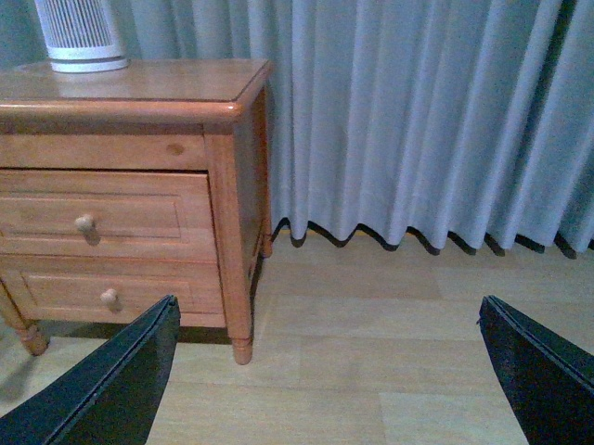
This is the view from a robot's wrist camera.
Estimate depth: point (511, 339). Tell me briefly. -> The camera sees point (511, 339) at a depth of 87 millimeters.
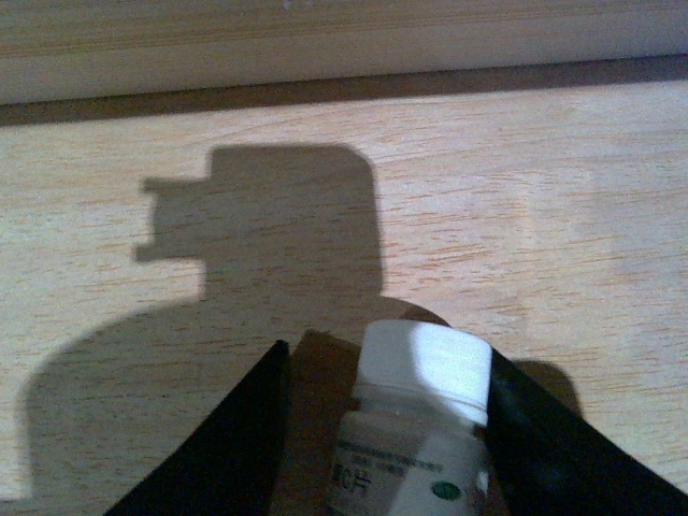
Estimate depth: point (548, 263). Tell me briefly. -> The camera sees point (548, 263) at a depth of 114 millimeters.
